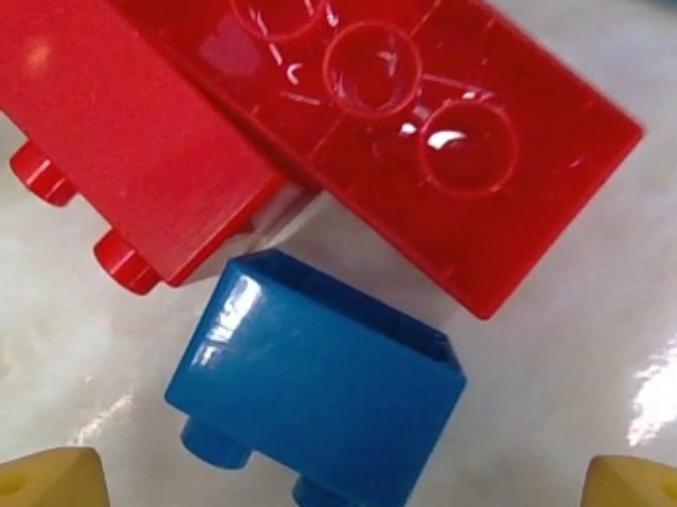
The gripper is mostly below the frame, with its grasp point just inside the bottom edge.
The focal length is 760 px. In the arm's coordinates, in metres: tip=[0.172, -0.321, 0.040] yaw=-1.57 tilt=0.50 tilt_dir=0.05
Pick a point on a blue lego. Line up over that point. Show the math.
Blue lego: at (304, 372)
Going straight down, the gripper lands at: (343, 490)
Gap right in the picture: about -0.005 m
Gap up in the picture: about 0.014 m
Picture right, in the arm's axes = (cos(yaw), sin(yaw)) = (cos(-1.57), sin(-1.57)) = (0.001, -1.000)
Picture up, in the arm's axes = (-sin(yaw), cos(yaw)) = (1.000, 0.001)
Move = gap right * picture right + gap up * picture up = -0.005 * (0.001, -1.000) + 0.014 * (1.000, 0.001) = (0.014, 0.005) m
New position = tip + move = (0.172, -0.321) + (0.014, 0.005) = (0.186, -0.316) m
Length of the move = sqrt(0.014^2 + 0.005^2) = 0.015 m
Lined up to begin with (within 0.02 m)? 0.015 < 0.02, so yes
